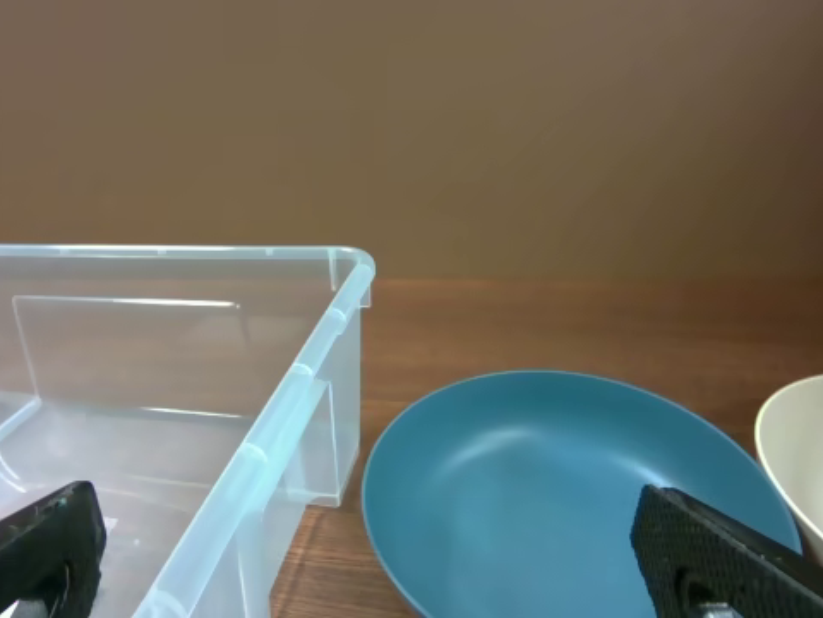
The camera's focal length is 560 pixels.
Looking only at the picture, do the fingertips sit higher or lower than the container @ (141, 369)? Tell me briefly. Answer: In the picture, the fingertips appear lower than the container @ (141, 369).
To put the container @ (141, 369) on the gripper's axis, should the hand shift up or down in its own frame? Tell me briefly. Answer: It's down.
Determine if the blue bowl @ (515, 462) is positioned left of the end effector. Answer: No.
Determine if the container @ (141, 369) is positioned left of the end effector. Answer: Yes.
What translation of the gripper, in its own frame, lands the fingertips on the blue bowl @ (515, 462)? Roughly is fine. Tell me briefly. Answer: Go 84mm to the right, 168mm down and 212mm forward.
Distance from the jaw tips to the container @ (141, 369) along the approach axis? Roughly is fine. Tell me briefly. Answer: About 288mm along the axis.
